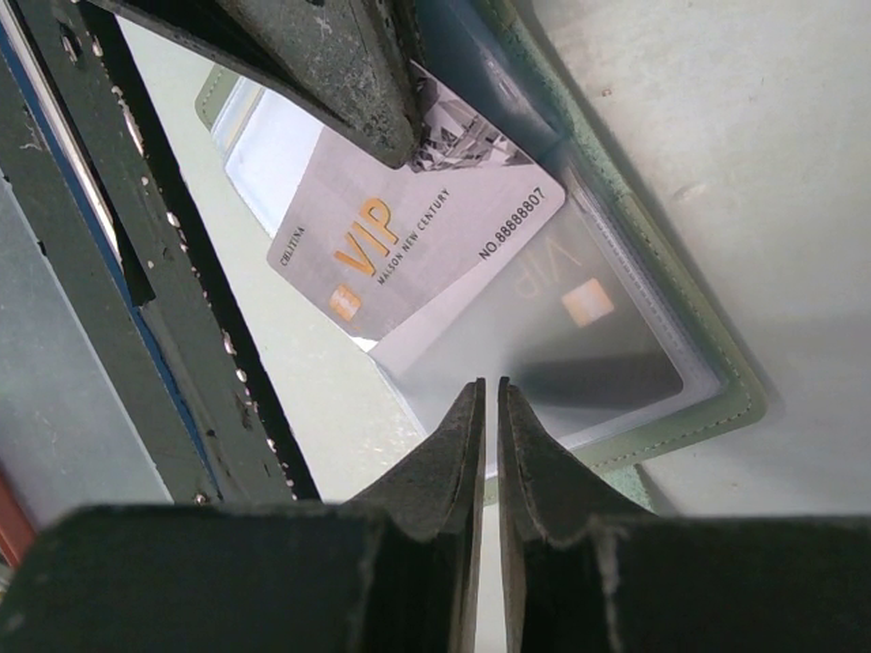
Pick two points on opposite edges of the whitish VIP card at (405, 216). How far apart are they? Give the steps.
Physical span ~ 5.2 cm
Endpoints: (317, 136), (467, 272)
Apparent span = sqrt((467 - 317)**2 + (272 - 136)**2) = 202 px
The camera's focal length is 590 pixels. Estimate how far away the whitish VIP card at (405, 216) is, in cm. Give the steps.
Depth = focal length * physical span / apparent span = 590 * 5.2 / 202 = 15.2 cm
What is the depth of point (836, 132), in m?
0.105
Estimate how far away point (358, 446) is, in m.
0.223
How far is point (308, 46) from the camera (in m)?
0.114
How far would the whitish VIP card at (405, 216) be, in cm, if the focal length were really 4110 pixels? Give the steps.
Depth = focal length * physical span / apparent span = 4110 * 5.2 / 202 = 105.8 cm
